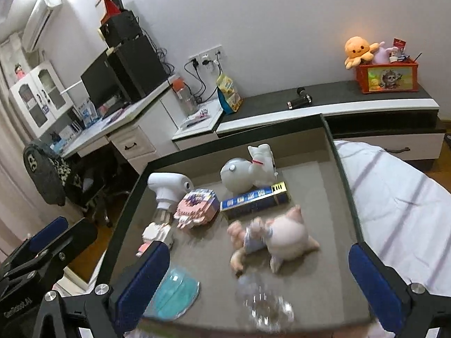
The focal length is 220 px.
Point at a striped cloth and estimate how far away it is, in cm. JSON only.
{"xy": [418, 208], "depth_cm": 17.8}
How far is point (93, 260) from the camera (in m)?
1.343
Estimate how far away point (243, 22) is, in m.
0.960
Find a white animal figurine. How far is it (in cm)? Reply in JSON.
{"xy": [251, 167], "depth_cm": 24.5}
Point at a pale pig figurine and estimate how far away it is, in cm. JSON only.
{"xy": [279, 233], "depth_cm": 17.8}
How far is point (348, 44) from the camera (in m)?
0.836
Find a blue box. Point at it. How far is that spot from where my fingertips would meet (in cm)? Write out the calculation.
Where the fingertips would meet: at (259, 242), depth ≈ 12.9 cm
Blue box: at (254, 199), depth ≈ 23.7 cm
Ahead = object depth − fingertip depth = 23.7 − 12.9 = 10.8 cm
Right of the fingertips ≈ -0.4 cm
Down from the fingertips ≈ -1.8 cm
Straight-line distance = √(ahead² + right² + down²) = √(10.8² + (-0.4)² + (-1.8)²) = 11.0 cm
